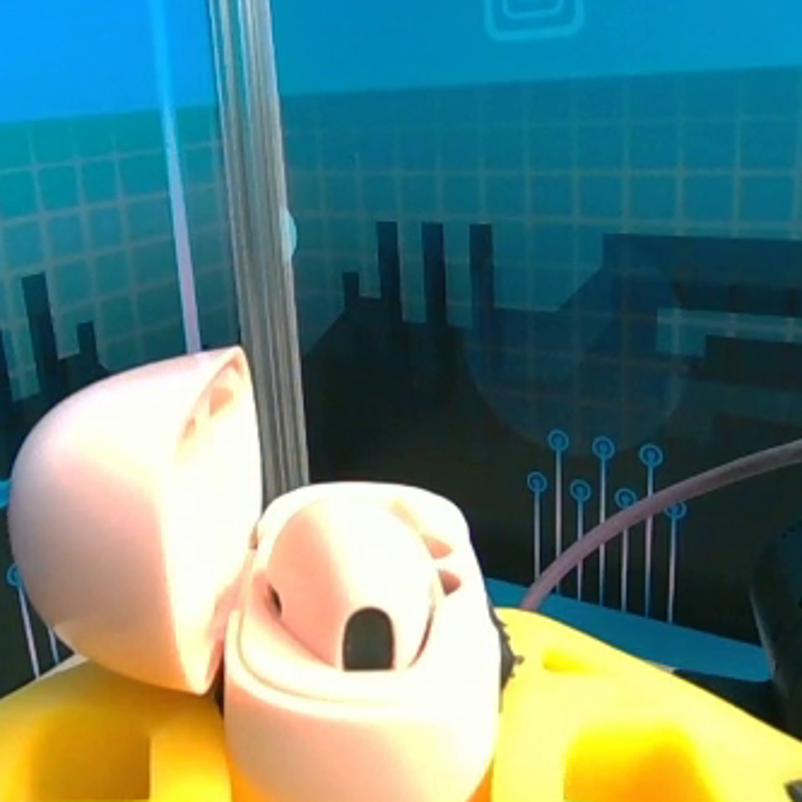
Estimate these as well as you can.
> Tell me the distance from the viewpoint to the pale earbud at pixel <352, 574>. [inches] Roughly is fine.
3 inches
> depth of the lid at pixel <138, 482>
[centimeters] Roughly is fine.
7 centimeters
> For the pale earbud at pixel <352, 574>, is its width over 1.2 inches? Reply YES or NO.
NO
